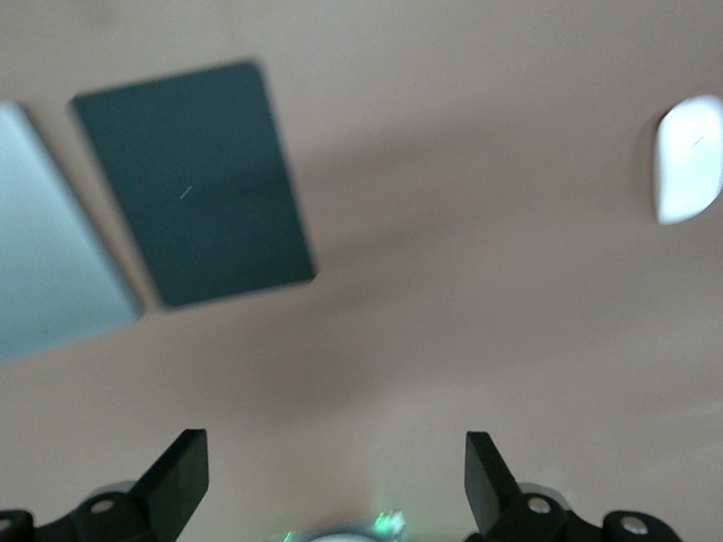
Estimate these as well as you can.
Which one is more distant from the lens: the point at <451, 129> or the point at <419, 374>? The point at <419, 374>.
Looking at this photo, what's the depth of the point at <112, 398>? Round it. 49cm.
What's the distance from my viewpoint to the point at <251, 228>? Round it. 42cm.
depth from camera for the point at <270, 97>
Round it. 37cm.
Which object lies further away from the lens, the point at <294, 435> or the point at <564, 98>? The point at <294, 435>.
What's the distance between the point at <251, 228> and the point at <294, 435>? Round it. 27cm.
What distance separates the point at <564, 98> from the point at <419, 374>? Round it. 32cm.
